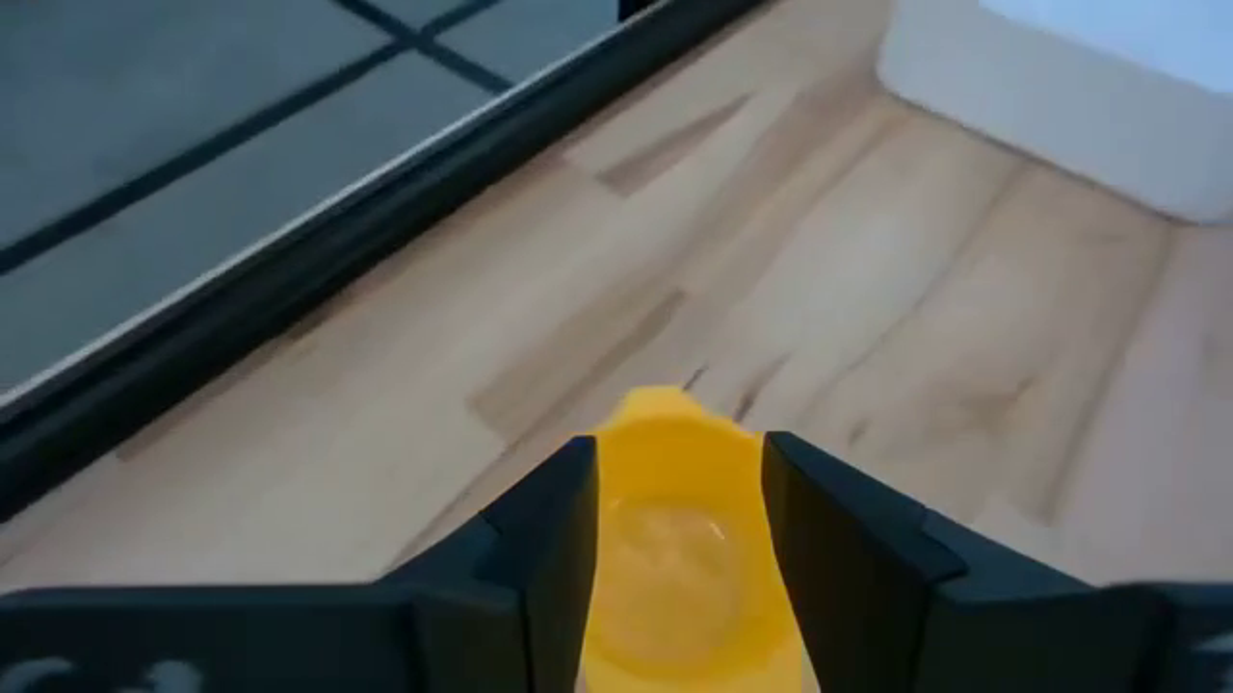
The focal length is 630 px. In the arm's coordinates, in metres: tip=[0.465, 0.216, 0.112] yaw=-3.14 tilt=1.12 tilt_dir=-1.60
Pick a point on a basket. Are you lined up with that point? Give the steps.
Basket: at (1079, 97)
Going straight down, the gripper lands at: (640, 630)
Error right in the image ≈ 0.198 m
Error up in the image ≈ 0.217 m
Image right, in the arm's axes = (cos(yaw), sin(yaw)) = (cos(-3.14), sin(-3.14)) = (-1.000, -0.002)
Image up, in the arm's axes = (-sin(yaw), cos(yaw)) = (0.002, -1.000)
Move = error right * image right + error up * image up = 0.198 * (-1.000, -0.002) + 0.217 * (0.002, -1.000) = (-0.198, -0.217) m
New position = tip + move = (0.465, 0.216) + (-0.198, -0.217) = (0.267, -0.001) m
Distance to move = sqrt((-0.198)^2 + (-0.217)^2) = 0.294 m
Lined up (within 0.02 m)? 0.294 >= 0.02, so no
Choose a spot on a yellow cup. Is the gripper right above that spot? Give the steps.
Yellow cup: at (679, 559)
Going straight down, the gripper lands at: (640, 630)
Error right in the image ≈ 0.011 m
Error up in the image ≈ 0.019 m
Image right, in the arm's axes = (cos(yaw), sin(yaw)) = (cos(-3.14), sin(-3.14)) = (-1.000, -0.002)
Image up, in the arm's axes = (-sin(yaw), cos(yaw)) = (0.002, -1.000)
Move = error right * image right + error up * image up = 0.011 * (-1.000, -0.002) + 0.019 * (0.002, -1.000) = (-0.011, -0.019) m
New position = tip + move = (0.465, 0.216) + (-0.011, -0.019) = (0.454, 0.197) m
Distance to move = sqrt((-0.011)^2 + (-0.019)^2) = 0.022 m
Lined up (within 0.02 m)? 0.022 >= 0.02, so no
